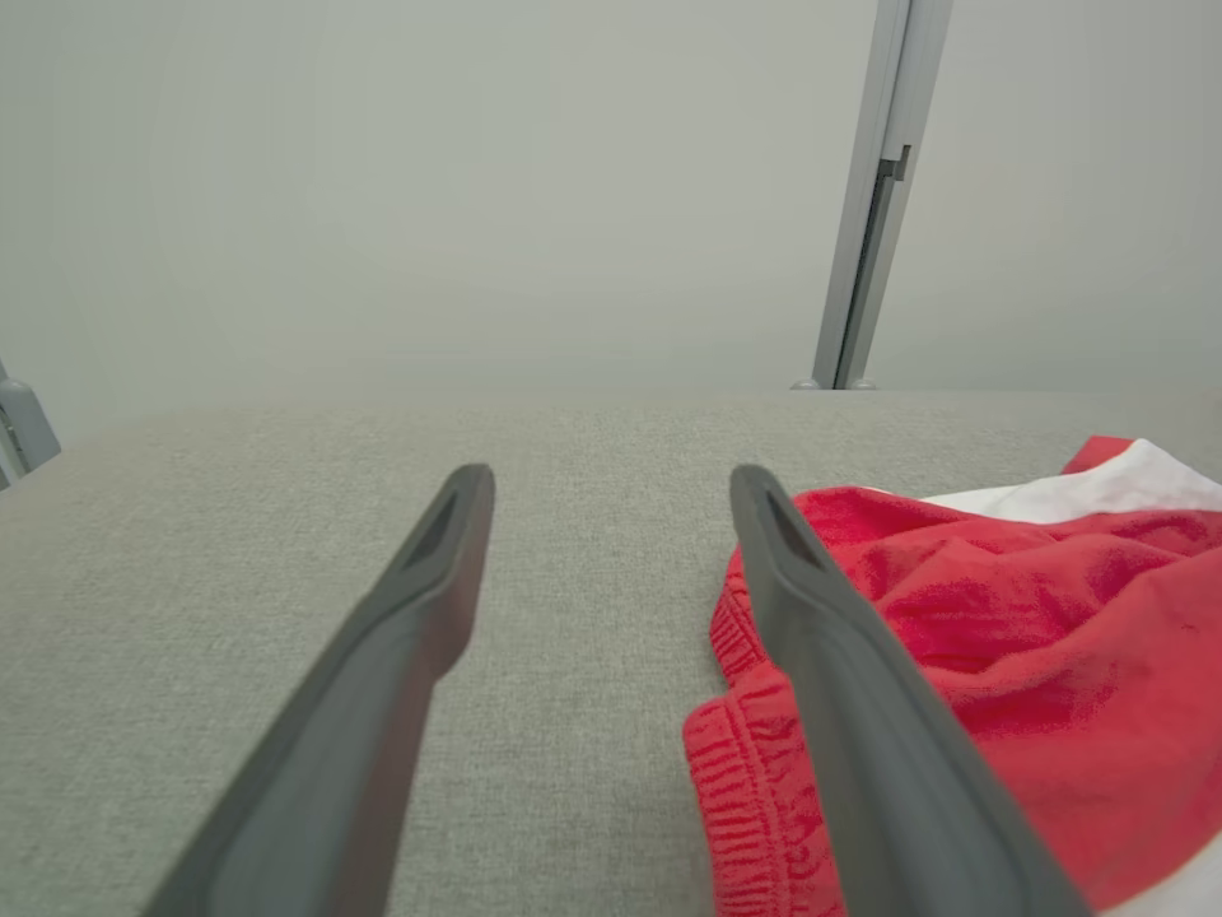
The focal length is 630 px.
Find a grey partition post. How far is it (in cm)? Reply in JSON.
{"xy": [871, 212], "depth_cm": 67.8}
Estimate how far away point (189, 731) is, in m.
0.208
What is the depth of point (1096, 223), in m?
0.676
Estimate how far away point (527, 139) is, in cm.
62.5
